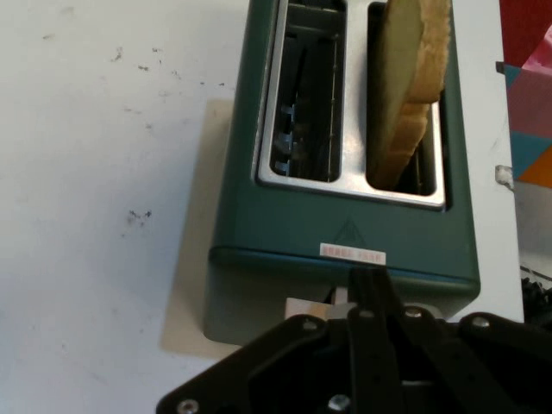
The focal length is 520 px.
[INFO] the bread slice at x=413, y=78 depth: 23.8 cm
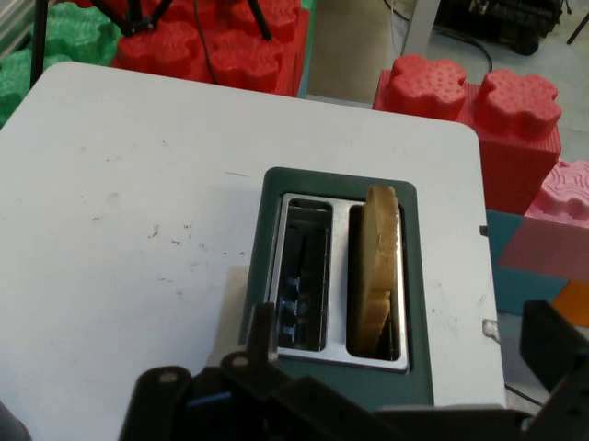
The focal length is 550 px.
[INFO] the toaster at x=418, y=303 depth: 38.4 cm
